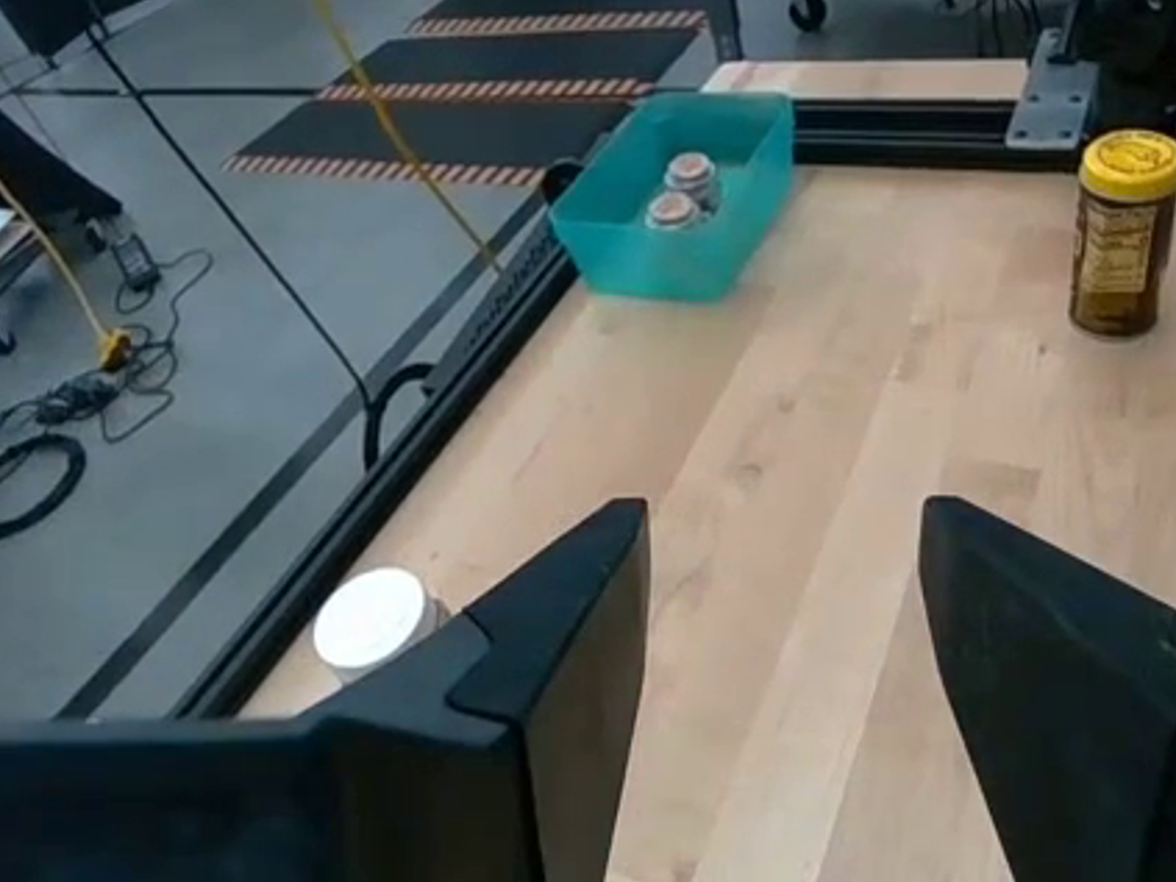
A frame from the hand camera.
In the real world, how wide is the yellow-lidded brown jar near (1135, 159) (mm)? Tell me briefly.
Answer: 48 millimeters or so.
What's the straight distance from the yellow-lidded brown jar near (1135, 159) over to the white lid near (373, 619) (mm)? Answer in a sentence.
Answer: It's about 421 millimeters.
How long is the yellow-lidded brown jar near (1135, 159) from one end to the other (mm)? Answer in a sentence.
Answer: It's 114 millimeters long.
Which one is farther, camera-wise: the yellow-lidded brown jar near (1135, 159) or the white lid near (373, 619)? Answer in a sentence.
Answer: The yellow-lidded brown jar, it's more distant.
